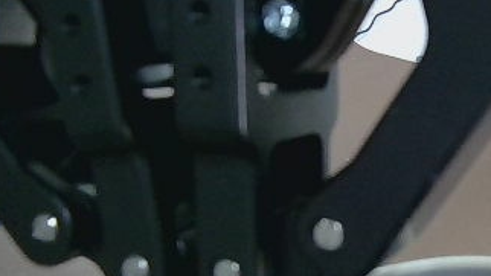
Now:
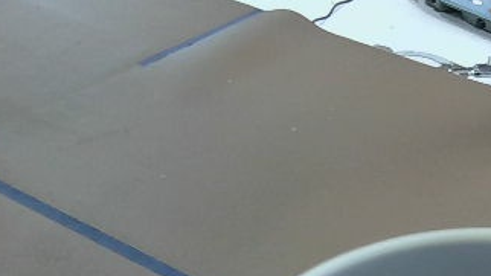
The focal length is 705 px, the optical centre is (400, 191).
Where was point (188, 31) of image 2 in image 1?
hidden
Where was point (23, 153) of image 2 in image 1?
hidden
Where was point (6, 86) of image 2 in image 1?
hidden
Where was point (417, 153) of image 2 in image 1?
[474, 174]
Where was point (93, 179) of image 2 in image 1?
hidden
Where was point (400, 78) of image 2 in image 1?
hidden
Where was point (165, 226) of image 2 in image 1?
hidden
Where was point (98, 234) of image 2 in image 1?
out of view
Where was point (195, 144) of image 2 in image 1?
hidden
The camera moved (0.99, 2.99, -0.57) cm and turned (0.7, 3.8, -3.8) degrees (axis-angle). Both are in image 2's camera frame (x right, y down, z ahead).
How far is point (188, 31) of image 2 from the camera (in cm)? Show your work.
Match in image 1: hidden, so can't triangulate
Depth ≈ 75.7 cm
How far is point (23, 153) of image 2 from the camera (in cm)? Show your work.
Match in image 1: hidden, so can't triangulate
Depth ≈ 54.4 cm
